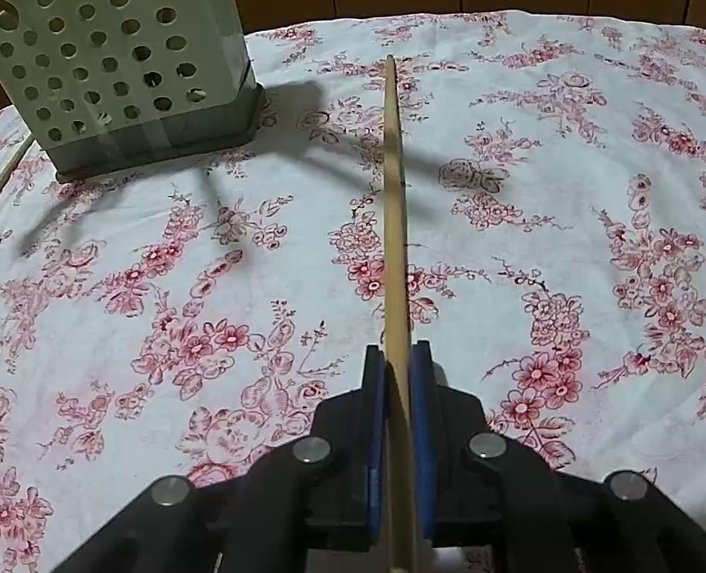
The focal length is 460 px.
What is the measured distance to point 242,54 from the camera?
20.6cm

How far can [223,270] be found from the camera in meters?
0.17

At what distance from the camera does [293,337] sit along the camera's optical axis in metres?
0.15

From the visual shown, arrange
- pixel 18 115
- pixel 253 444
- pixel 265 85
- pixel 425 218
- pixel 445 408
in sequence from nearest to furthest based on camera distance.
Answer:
1. pixel 445 408
2. pixel 253 444
3. pixel 425 218
4. pixel 265 85
5. pixel 18 115

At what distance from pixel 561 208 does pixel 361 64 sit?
153 mm

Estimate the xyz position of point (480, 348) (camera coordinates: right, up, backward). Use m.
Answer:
(0.038, -0.019, -0.134)

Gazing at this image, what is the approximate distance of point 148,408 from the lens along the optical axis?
0.451 ft

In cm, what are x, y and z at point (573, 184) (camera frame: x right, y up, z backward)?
(9.1, 4.1, -17.0)

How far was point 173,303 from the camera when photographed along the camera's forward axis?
161mm

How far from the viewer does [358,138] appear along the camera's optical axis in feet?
0.67

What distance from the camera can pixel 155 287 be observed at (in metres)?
0.17

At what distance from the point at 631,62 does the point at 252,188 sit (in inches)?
9.72

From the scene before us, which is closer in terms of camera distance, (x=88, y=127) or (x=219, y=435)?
(x=219, y=435)

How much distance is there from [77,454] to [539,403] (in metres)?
0.15

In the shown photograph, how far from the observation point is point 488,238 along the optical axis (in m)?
0.16

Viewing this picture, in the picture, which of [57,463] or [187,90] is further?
[187,90]

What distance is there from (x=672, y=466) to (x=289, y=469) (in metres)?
0.10

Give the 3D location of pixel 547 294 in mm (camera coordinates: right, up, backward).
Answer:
(63, -3, -141)

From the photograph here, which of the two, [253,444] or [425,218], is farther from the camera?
[425,218]

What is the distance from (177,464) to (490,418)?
0.307 feet

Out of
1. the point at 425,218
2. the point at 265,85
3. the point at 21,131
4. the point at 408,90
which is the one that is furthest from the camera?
the point at 21,131

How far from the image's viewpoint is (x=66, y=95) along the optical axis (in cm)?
18.3

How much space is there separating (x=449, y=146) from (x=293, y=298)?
0.10 meters
